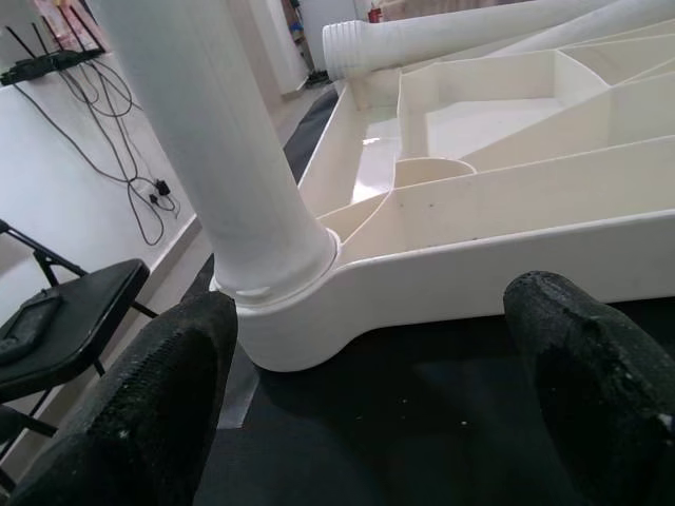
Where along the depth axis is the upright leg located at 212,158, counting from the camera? Roughly 5.6 in
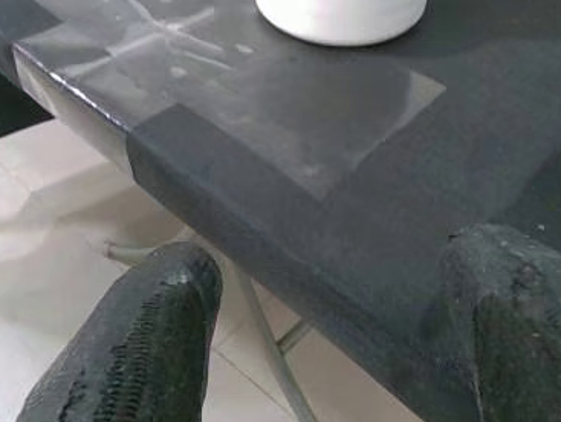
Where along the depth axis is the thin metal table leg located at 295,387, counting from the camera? Roughly 34.5 in
